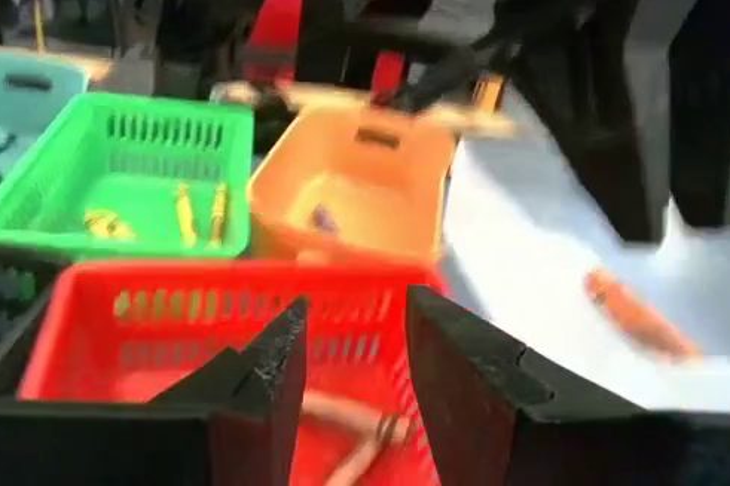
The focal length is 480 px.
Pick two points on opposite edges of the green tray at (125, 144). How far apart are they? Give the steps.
Real size ≈ 11.3 cm
Edge pixels: (10, 172), (247, 180)
Apparent size = √((247 - 10)² + (180 - 172)²) = 237 px
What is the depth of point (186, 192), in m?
0.32
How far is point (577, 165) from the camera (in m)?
0.15
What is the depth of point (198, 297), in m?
0.20
